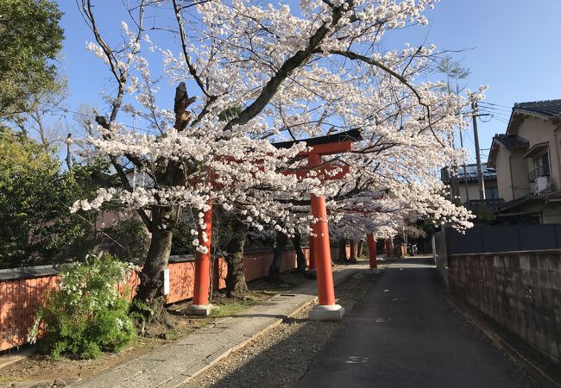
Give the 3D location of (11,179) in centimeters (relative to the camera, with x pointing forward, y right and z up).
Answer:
(1057, -655, 35)

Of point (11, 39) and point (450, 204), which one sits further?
point (450, 204)

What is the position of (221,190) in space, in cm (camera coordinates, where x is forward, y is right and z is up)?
(1001, -136, 9)

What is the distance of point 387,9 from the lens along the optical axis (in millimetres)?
8141

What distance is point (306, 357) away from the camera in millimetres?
7277

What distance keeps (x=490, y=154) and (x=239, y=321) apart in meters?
24.5

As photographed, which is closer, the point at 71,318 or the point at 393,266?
the point at 71,318

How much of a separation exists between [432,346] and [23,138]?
48.2 ft

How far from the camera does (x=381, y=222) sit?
23.5 metres

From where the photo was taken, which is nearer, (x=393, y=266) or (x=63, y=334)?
(x=63, y=334)

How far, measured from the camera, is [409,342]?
8242 millimetres

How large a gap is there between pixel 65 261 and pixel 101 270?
13.9 feet

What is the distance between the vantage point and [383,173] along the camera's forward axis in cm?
1356

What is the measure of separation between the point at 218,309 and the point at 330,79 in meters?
6.76

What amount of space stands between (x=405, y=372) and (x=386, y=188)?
31.0ft

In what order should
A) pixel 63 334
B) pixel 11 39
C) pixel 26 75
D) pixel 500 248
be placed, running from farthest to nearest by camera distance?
pixel 500 248, pixel 26 75, pixel 11 39, pixel 63 334

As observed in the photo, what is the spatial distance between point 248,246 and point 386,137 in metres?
13.8

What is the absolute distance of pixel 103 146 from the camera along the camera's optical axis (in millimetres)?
6977

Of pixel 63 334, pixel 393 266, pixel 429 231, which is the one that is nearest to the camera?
pixel 63 334

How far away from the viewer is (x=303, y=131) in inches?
567

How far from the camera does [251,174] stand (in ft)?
32.2

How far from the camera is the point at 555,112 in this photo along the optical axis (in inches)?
748

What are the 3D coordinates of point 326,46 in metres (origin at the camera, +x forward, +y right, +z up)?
(8.53, 0.91, 2.89)
